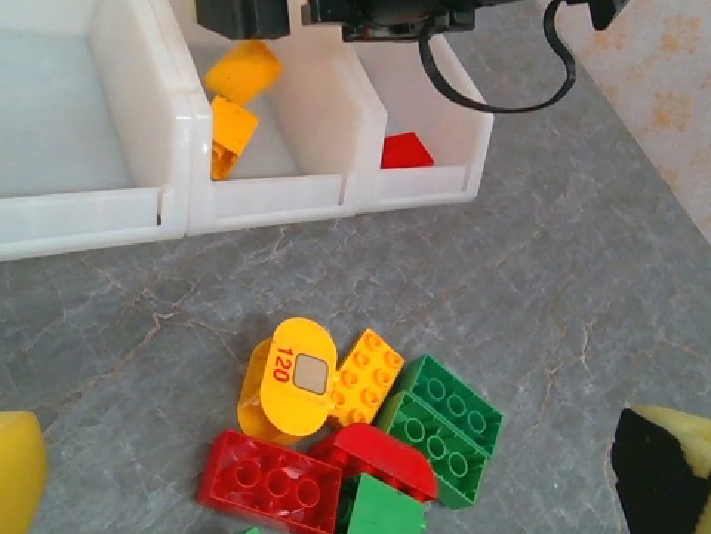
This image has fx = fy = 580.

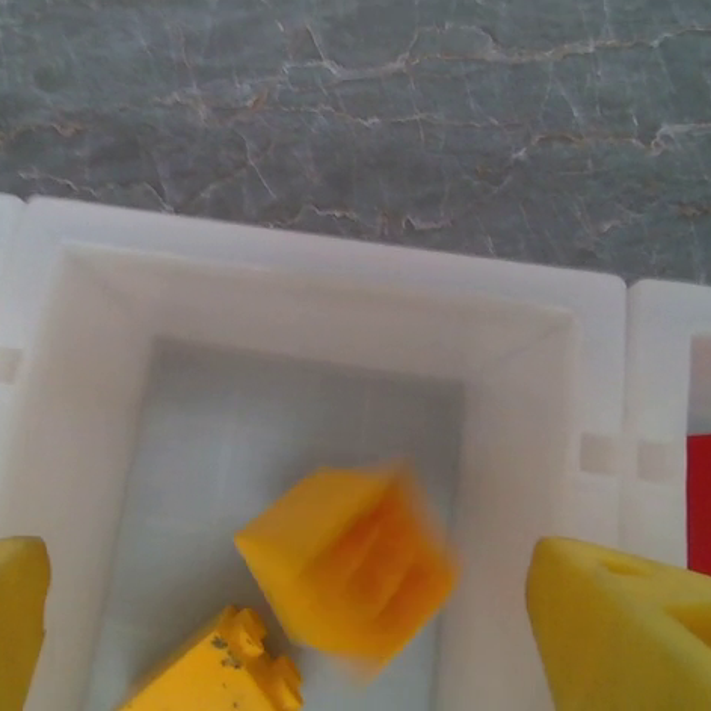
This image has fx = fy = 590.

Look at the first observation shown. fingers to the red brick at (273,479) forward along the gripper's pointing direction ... 127 millimetres
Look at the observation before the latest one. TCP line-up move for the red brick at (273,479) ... left 24 millimetres / down 159 millimetres
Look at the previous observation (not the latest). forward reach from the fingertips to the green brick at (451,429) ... 181 millimetres
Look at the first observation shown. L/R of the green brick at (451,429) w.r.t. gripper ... right
